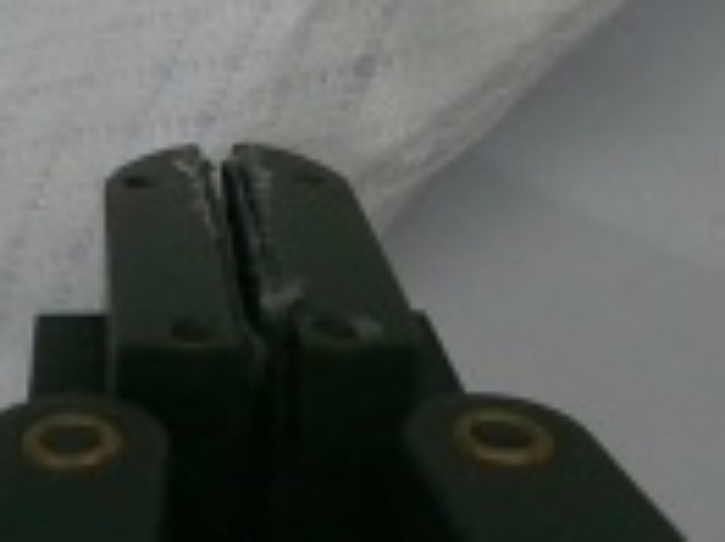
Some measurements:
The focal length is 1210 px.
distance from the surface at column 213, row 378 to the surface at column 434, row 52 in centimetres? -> Close to 4 cm.
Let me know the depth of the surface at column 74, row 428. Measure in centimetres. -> It's about 7 cm away.
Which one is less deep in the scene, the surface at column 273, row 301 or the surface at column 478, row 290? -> Should be the surface at column 273, row 301.
